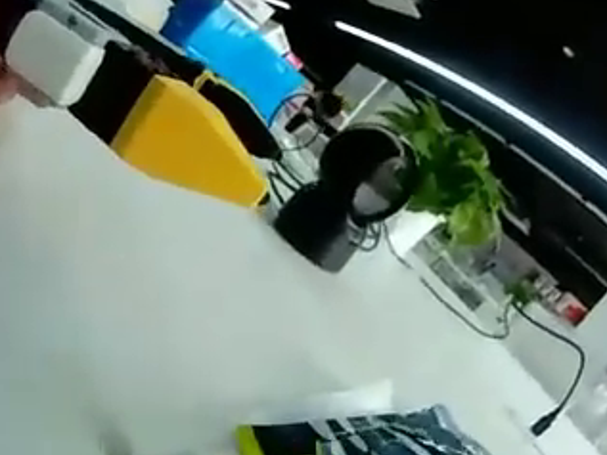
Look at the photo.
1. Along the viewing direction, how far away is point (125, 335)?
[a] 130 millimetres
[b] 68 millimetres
a
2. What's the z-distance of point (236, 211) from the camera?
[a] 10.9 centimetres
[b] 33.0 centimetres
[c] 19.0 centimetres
b
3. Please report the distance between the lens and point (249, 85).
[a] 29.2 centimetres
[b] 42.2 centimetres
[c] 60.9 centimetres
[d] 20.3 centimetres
c
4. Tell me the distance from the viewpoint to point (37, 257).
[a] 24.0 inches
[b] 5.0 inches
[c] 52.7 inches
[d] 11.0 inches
b
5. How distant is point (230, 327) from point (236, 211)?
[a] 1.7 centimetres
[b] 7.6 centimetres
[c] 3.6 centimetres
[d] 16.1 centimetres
d
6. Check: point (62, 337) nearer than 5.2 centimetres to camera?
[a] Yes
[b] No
b
